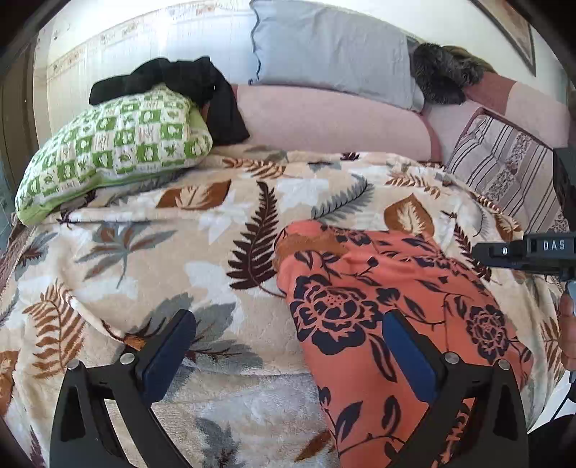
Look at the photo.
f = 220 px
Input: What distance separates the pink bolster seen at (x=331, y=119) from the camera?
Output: The camera is 50.4 centimeters from the pink bolster seen at (x=331, y=119).
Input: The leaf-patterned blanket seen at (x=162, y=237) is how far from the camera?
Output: Approximately 27.3 centimeters.
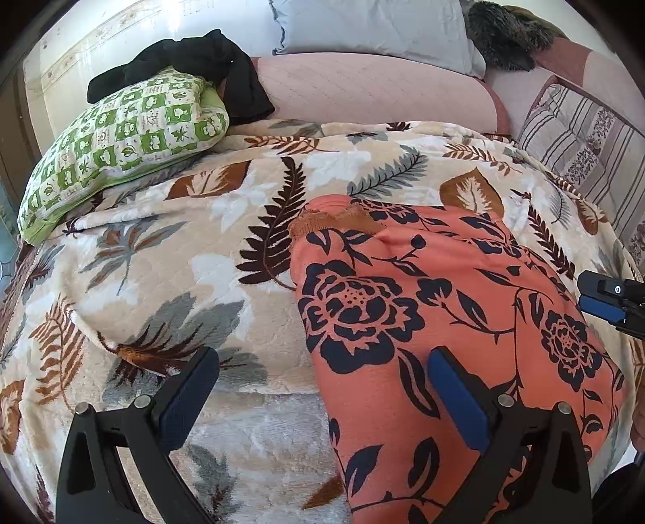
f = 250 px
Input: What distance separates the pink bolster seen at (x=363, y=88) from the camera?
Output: The camera is 41.0 centimeters from the pink bolster seen at (x=363, y=88).
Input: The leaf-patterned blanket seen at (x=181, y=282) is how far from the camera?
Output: Approximately 20.5 centimeters.
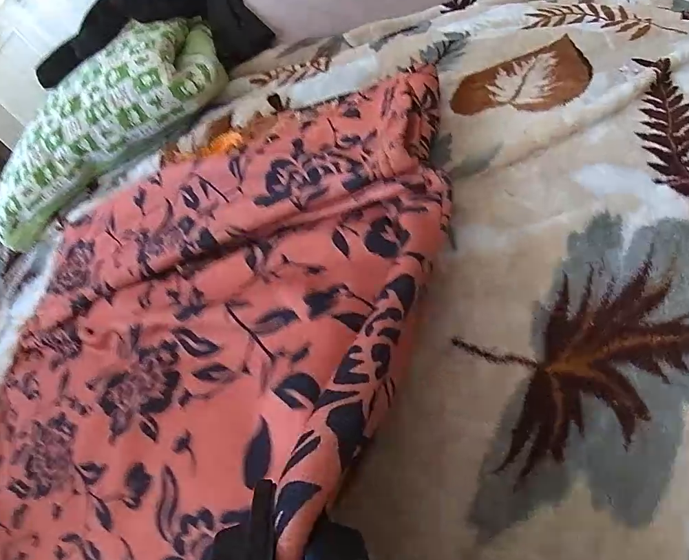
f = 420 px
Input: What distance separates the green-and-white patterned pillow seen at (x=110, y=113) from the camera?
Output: The camera is 52.5 centimeters from the green-and-white patterned pillow seen at (x=110, y=113).
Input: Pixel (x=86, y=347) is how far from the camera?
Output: Approximately 29.8 centimeters.
